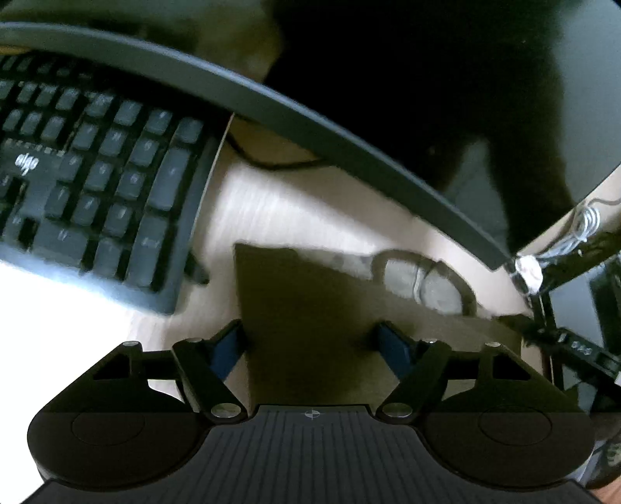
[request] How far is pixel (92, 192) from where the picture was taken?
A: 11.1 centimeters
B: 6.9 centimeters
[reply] A
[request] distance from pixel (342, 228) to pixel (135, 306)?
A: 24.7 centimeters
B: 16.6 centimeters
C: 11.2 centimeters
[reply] B
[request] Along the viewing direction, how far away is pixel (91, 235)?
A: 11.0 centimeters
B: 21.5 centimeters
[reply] A
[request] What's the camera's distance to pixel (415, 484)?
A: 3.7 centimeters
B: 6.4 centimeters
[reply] A
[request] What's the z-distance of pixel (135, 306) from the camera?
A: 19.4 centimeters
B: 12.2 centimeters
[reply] B
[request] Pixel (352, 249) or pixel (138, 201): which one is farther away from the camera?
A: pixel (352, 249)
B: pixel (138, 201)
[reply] A
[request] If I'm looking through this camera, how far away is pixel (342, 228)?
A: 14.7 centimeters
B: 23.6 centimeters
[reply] B
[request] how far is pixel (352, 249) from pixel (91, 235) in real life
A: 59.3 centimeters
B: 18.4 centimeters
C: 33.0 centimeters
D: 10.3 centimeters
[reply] B
